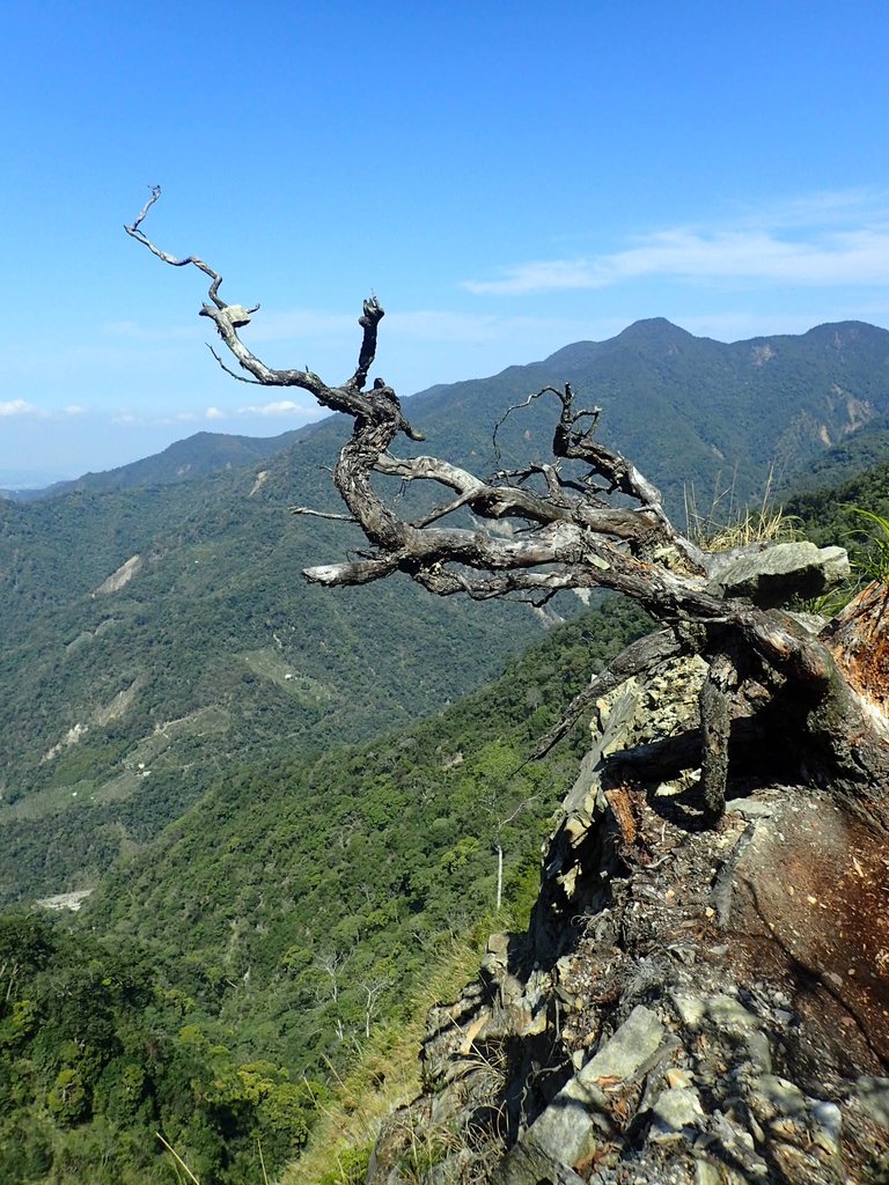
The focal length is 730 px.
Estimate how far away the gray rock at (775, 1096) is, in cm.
295.7
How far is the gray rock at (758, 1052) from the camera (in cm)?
318.6
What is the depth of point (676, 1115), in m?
2.994
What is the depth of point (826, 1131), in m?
2.799
